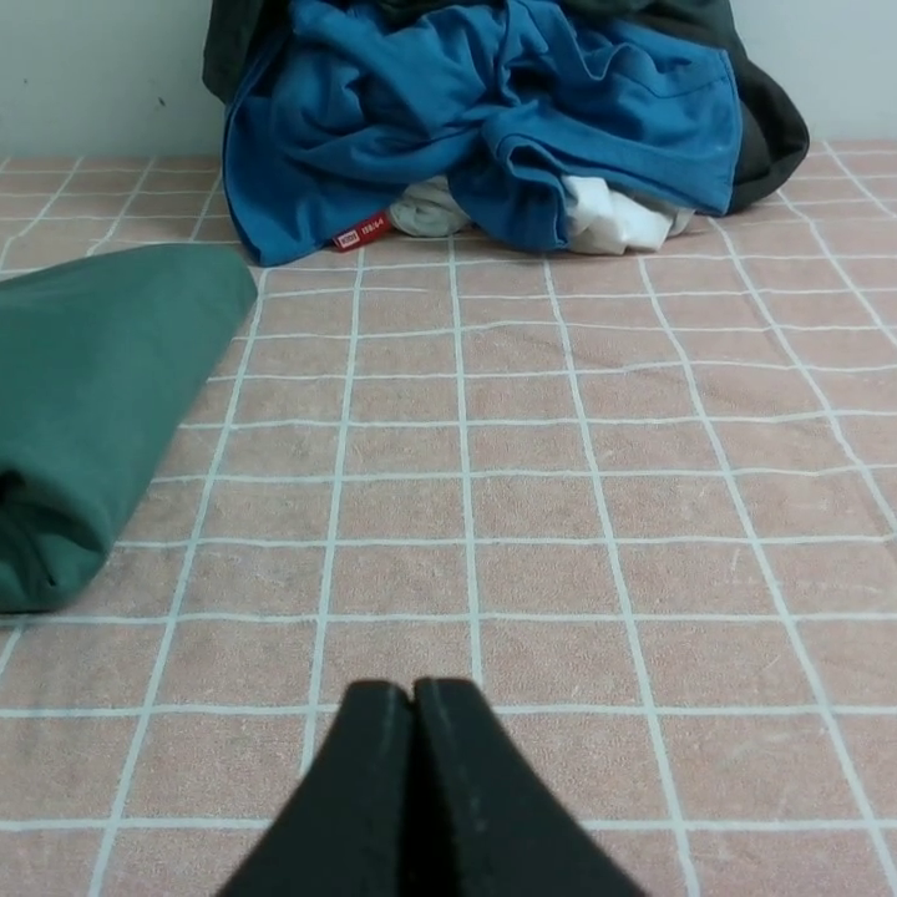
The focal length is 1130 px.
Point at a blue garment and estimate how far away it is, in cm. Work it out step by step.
Position in the image: (503, 97)
Edges: (226, 135), (740, 110)
Span in the image = √((740 - 226)² + (135 - 110)²) = 515 px
Actual span ≈ 27.1 cm
Depth = focal length × actual span / span in the image = 1130 × 27.1 / 515 = 59.5 cm
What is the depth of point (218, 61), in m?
0.630
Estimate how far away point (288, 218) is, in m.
0.612
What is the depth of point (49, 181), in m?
0.732
